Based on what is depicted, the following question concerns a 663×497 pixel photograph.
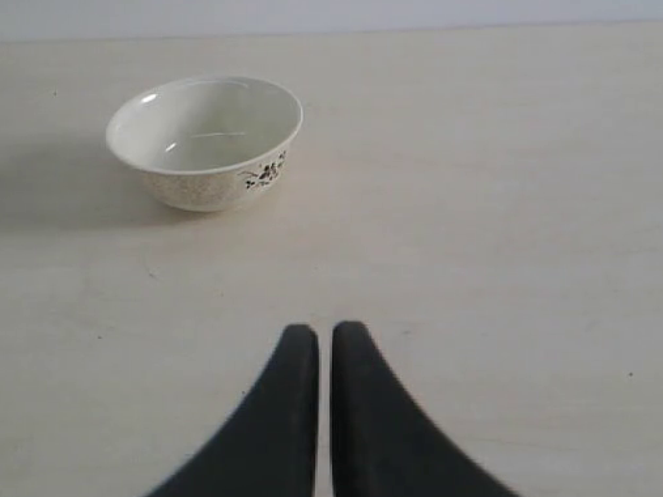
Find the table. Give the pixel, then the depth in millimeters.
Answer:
(538, 237), 402 millimeters

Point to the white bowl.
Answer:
(205, 137)

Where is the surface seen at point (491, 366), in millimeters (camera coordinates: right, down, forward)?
(79, 58, 328)

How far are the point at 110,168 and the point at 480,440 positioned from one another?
31.8 cm

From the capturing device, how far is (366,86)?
22.10 inches

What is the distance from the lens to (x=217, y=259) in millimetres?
390

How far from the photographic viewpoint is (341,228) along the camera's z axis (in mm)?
411

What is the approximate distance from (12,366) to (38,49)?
42.2cm

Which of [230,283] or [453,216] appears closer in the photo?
[230,283]

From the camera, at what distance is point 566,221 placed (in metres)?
0.41

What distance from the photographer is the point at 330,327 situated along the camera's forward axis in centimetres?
34.8

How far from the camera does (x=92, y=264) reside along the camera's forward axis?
1.273 feet

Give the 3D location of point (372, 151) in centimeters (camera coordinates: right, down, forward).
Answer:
(3.1, -7.3, 48.0)

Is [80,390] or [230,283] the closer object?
[80,390]

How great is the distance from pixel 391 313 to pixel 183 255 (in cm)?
13.2

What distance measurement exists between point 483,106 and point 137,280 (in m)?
0.32

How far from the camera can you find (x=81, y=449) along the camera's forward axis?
0.973 ft

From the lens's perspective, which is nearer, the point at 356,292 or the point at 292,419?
the point at 292,419

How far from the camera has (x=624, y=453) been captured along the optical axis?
292 millimetres
